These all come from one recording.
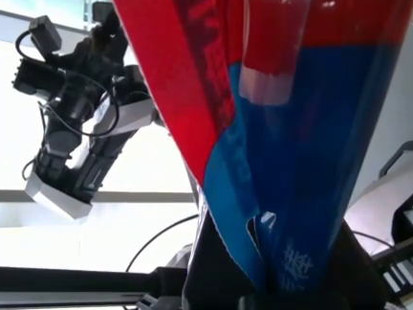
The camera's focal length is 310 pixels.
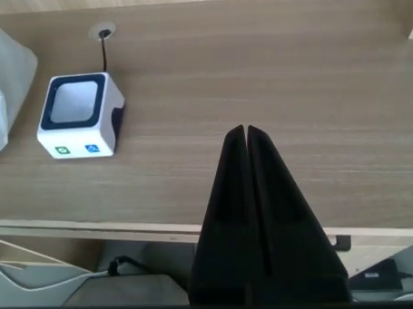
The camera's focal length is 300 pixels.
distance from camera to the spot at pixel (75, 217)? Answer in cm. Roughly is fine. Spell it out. Forty-one centimetres.
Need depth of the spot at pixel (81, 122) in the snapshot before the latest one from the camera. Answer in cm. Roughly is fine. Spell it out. Fifty-eight centimetres.
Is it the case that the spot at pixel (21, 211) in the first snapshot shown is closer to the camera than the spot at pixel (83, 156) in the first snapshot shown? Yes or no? No.
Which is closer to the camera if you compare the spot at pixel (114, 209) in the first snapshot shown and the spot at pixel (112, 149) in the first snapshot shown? The spot at pixel (112, 149) in the first snapshot shown.
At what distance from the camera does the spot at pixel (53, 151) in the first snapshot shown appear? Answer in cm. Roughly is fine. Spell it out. Sixty-three centimetres.
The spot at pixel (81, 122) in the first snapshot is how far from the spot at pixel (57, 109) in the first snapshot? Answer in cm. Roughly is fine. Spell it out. Four centimetres.
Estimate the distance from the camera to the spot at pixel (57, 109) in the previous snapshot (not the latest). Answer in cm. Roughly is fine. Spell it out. Fifty-six centimetres.
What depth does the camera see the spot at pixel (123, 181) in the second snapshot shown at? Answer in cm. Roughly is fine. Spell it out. Forty-two centimetres.
